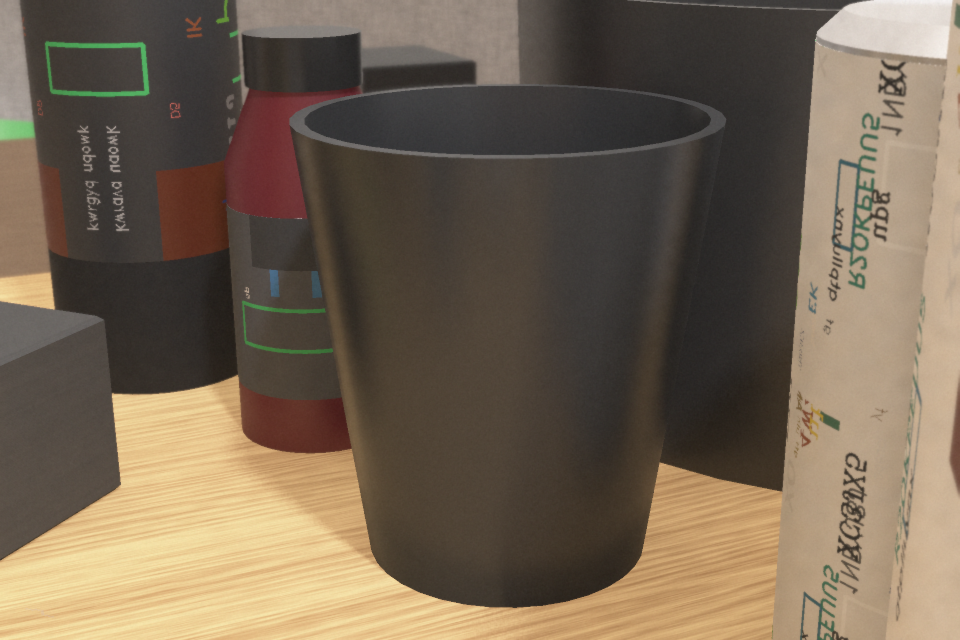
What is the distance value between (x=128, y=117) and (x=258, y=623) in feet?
0.518

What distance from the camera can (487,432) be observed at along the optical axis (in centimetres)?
25.3

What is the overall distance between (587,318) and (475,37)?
382.8 centimetres

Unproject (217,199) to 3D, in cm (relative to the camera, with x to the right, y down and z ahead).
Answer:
(-7.6, -3.5, 38.0)

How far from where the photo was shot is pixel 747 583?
0.280m

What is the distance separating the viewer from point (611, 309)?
0.807 ft

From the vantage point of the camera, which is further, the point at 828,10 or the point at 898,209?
the point at 828,10

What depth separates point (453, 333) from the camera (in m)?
0.245

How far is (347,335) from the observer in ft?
0.860

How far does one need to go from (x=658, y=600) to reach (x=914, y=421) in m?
0.100

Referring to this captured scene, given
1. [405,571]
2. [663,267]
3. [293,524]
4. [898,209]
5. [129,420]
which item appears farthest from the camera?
[129,420]

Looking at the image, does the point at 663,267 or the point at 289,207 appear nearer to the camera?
the point at 663,267

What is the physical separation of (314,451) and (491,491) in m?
0.097

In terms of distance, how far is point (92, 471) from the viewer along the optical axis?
0.314 meters

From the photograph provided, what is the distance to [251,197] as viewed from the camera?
327mm

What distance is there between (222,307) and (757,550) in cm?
17.7

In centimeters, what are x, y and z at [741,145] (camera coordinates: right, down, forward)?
(5.9, -4.0, 29.9)

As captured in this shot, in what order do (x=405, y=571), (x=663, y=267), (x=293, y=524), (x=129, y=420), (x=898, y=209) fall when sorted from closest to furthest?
(x=898, y=209)
(x=663, y=267)
(x=405, y=571)
(x=293, y=524)
(x=129, y=420)

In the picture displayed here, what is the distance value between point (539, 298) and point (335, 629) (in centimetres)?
8.0

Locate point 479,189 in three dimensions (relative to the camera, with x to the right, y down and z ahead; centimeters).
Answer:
(0.0, -2.3, 23.1)

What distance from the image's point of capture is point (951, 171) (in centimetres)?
16.5

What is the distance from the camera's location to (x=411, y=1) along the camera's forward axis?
402.7cm
